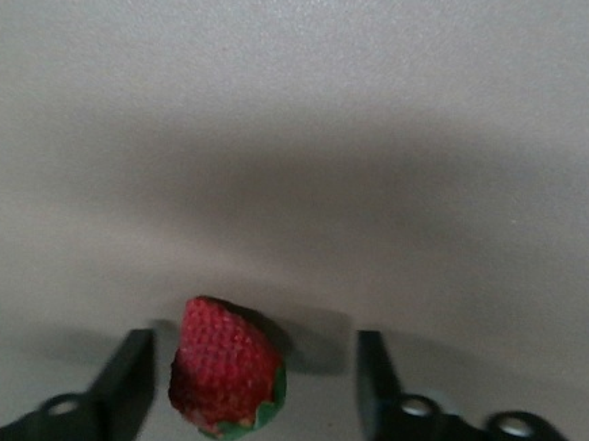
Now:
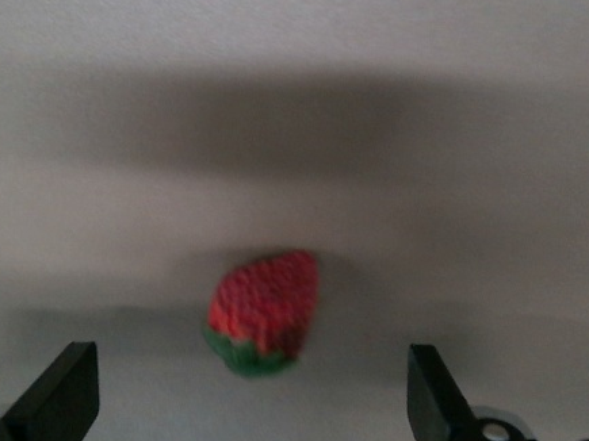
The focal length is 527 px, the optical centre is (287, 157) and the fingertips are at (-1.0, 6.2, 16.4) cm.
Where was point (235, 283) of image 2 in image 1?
[196, 346]
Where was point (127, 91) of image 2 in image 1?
[126, 128]
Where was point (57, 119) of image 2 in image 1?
[53, 145]
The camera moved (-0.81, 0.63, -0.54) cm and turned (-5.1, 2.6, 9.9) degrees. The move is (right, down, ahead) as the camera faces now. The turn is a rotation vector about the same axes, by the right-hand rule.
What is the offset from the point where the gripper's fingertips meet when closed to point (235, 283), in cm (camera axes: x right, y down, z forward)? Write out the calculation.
Match in image 1: (196, 346)
Lens distortion: small
Corrected for the turn = (196, 346) rotated by (5.1, -2.6, -9.9) degrees = (204, 310)
Disparity in x = 204 − 235 = -31 px
Pixels from centre = 204 − 287 = -83 px
Depth = (focal length × move right − pixels from centre × move ahead) ÷ disparity = (527 × (-0.81) − (-83) × (-0.54)) ÷ (-31) = (-426.87 − 44.82) ÷ (-31) = -471.69 ÷ (-31) = 15.2 cm
Right of the camera = (x − centre x) × depth ÷ focal length = (235 − 287) × 15.2 ÷ 527 = -1.5 cm
Down from the camera = (y − centre y) × depth ÷ focal length = (283 − 157) × 15.2 ÷ 527 = 3.6 cm
Offset = (right, down, depth) − fingertips = (-1.5, 3.6, 15.2) − (-1.0, 6.2, 16.4) = (-0.5, -2.6, -1.2) cm
Between the fingers? no
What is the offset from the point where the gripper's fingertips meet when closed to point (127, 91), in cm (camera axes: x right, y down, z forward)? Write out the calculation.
Match in image 1: (126, 128)
Lens distortion: small
Corrected for the turn = (126, 128) rotated by (5.1, -2.6, -9.9) degrees = (92, 111)
Disparity in x = 92 − 127 = -35 px
Pixels from centre = 92 − 287 = -195 px
Depth = (focal length × move right − pixels from centre × move ahead) ÷ disparity = (527 × (-0.81) − (-195) × (-0.54)) ÷ (-35) = (-426.87 − 105.3) ÷ (-35) = -532.17 ÷ (-35) = 15.2 cm
Right of the camera = (x − centre x) × depth ÷ focal length = (127 − 287) × 15.2 ÷ 527 = -4.6 cm
Down from the camera = (y − centre y) × depth ÷ focal length = (91 − 157) × 15.2 ÷ 527 = -1.9 cm
Offset = (right, down, depth) − fingertips = (-4.6, -1.9, 15.2) − (-1.0, 6.2, 16.4) = (-3.6, -8.1, -1.2) cm
Between the fingers? no
